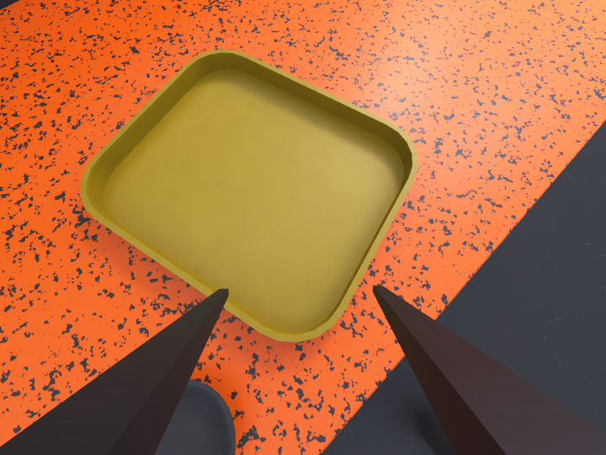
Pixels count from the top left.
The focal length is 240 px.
Input: how far between the tray seen at (255, 190) and the bowl seen at (199, 425)
I need it in inches. Use a full sentence.
Output: The 3D distance between the tray seen at (255, 190) and the bowl seen at (199, 425) comes to 8.4 inches.
Input: Need depth of the bowl seen at (199, 425) from the camera. I need it in inches. Use a full sentence.
Output: The estimated depth of the bowl seen at (199, 425) from the camera is 7.8 inches.
Input: Give me the depth of the spot at (531, 129). I need it in inches. Use a full sentence.
Output: Along the camera's viewing axis, the spot at (531, 129) is 11.3 inches out.
Input: Seen from the camera, which is farther off, the spot at (269, 18) or the spot at (156, 191)? Use a full sentence.
Output: From the camera's viewpoint, the farther of the spot at (269, 18) and the spot at (156, 191) is the spot at (269, 18).
